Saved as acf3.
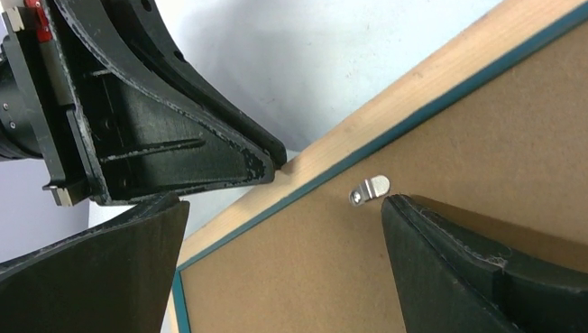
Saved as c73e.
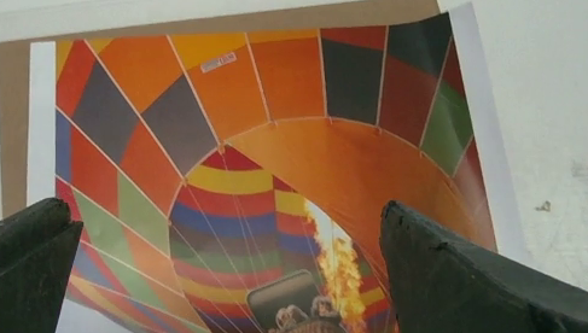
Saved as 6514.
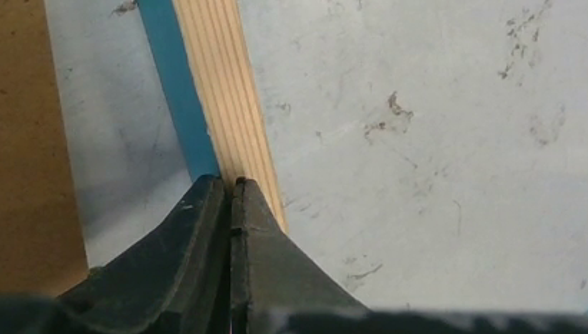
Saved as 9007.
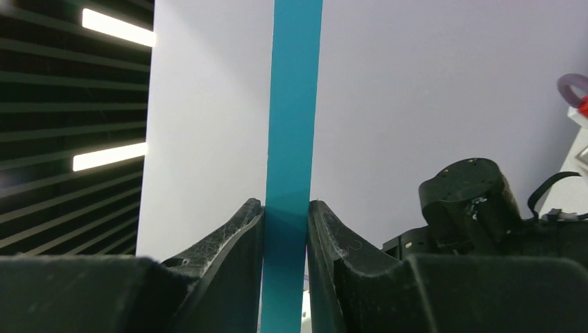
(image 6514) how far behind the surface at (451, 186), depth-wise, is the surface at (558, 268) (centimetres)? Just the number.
7.3

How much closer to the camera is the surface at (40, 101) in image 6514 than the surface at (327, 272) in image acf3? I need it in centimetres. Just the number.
5.6

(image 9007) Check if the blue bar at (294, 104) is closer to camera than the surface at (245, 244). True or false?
false

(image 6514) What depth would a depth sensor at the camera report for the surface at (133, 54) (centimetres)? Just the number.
14.3

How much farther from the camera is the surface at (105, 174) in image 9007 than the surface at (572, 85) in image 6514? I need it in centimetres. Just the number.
254.3

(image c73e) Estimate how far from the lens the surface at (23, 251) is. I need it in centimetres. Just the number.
11.0

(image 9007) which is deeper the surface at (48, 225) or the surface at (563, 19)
surface at (48, 225)

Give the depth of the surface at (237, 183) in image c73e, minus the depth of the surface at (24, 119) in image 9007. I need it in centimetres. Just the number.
-173.4

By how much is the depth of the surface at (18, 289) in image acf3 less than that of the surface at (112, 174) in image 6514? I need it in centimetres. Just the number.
9.0

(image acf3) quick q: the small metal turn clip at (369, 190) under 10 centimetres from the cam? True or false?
false

